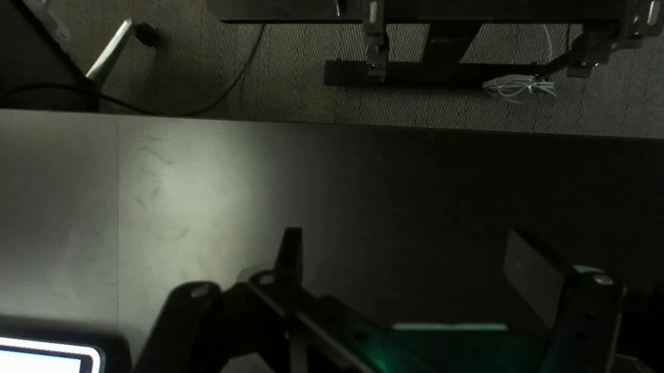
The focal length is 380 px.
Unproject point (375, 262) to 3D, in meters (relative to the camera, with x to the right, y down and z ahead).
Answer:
(0.052, 0.094, 0.477)

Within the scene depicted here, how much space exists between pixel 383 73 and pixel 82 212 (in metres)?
0.48

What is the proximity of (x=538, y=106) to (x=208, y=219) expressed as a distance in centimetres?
101.8

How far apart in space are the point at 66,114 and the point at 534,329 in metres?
0.69

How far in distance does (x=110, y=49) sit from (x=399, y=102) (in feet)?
3.17

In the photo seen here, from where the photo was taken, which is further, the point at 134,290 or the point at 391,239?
the point at 134,290

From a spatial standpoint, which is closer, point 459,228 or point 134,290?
point 459,228

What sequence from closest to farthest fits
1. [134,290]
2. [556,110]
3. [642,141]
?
[642,141] < [134,290] < [556,110]

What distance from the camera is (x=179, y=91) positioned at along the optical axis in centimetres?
134.0

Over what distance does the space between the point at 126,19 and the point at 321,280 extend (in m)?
1.33

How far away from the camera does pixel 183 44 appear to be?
1.32m

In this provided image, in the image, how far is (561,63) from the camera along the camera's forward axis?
0.45 metres

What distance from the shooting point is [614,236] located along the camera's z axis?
16.59 inches

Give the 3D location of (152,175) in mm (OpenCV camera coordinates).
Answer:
(-252, -18, 530)

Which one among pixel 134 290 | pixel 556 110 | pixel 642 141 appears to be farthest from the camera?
pixel 556 110

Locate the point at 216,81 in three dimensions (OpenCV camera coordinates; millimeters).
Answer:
(-404, -370, 1309)

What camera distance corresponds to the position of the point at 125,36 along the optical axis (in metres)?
1.27

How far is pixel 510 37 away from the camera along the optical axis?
1107 mm

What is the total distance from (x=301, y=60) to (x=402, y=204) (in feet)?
3.01

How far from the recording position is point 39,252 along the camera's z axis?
58.2cm

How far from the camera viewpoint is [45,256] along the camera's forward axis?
1.906 feet

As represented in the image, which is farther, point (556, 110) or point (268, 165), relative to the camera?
point (556, 110)

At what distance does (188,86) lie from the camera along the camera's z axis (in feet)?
4.37
